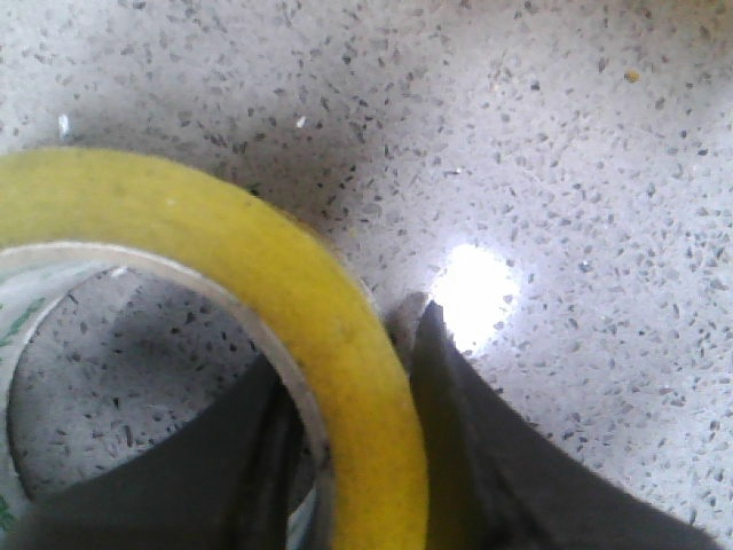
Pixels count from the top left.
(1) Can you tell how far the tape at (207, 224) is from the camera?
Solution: About 86 mm
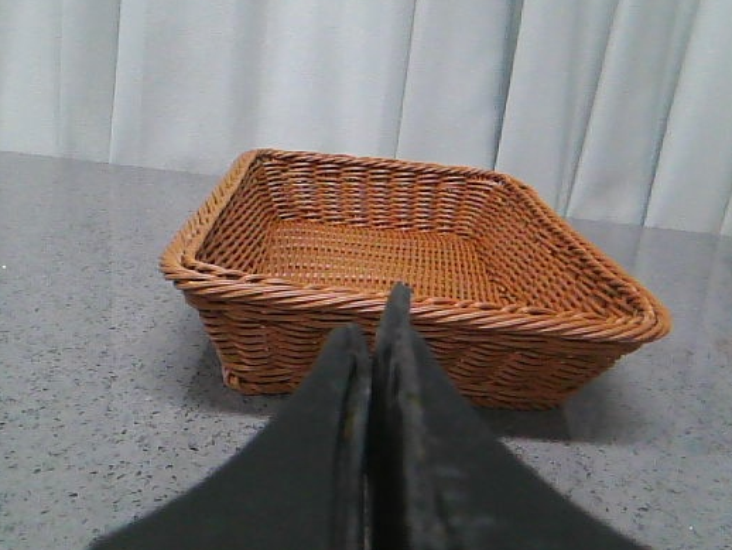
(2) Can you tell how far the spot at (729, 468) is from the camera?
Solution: About 336 mm
